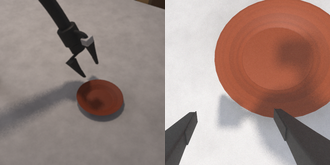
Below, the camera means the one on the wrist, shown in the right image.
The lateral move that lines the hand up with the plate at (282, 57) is 6.7 cm right.
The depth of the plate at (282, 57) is 20.4 cm.
